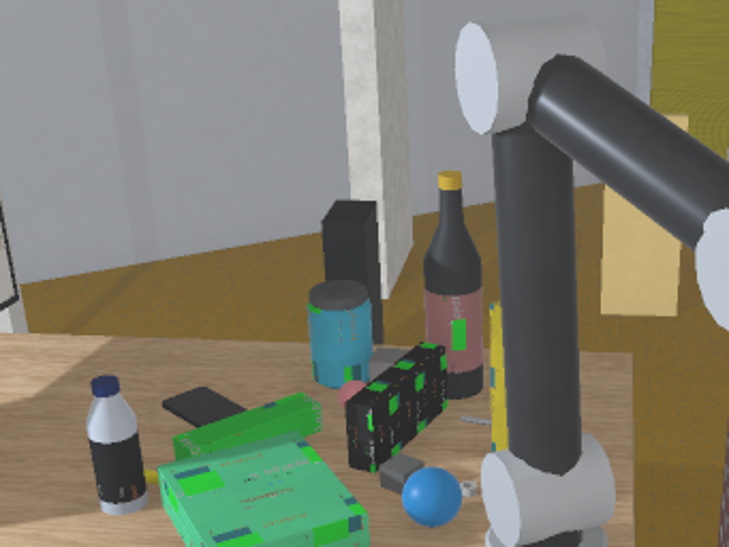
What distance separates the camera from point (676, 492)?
110.72 inches

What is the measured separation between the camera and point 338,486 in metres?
1.34

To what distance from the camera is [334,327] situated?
164.3cm

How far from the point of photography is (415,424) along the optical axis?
1539 mm

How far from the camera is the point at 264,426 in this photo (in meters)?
1.52

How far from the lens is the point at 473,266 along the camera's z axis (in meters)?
1.58

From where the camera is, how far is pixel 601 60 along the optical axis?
109.1cm

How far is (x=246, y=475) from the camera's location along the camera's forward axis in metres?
1.38
